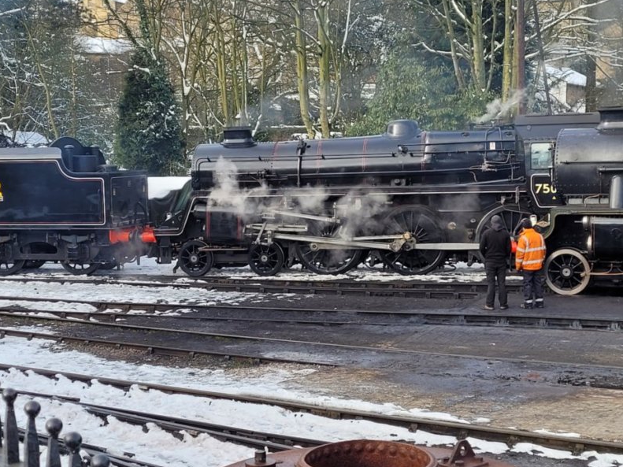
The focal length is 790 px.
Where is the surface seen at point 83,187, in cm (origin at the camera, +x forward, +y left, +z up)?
(1808, 522, 104)

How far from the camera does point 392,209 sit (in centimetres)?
1627

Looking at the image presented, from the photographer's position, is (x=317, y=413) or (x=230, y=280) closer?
(x=317, y=413)

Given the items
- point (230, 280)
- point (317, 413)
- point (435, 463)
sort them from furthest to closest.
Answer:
point (230, 280)
point (317, 413)
point (435, 463)

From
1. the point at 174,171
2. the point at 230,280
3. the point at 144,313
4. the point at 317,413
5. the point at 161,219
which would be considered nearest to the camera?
the point at 317,413

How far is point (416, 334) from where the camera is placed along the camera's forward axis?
35.8 ft

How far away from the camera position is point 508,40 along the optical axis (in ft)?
79.9

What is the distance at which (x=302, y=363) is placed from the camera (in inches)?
363

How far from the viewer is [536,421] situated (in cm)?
692

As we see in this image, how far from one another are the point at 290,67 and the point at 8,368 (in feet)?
93.9

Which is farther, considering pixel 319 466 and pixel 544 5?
pixel 544 5

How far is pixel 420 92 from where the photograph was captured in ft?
78.1

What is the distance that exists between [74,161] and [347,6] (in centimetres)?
1475

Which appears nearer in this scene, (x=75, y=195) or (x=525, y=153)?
(x=525, y=153)

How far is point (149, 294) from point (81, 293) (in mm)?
1444

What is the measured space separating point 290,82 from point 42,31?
1142cm

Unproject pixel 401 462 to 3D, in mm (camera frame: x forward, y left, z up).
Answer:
(2485, -281, -717)

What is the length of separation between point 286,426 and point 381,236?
373 inches

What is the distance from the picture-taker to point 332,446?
250 centimetres

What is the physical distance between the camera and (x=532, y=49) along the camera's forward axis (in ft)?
86.7

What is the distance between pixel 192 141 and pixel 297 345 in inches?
1073

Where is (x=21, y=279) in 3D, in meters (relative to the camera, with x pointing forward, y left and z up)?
(17.29, 6.33, -1.00)

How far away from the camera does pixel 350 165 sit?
54.1 feet
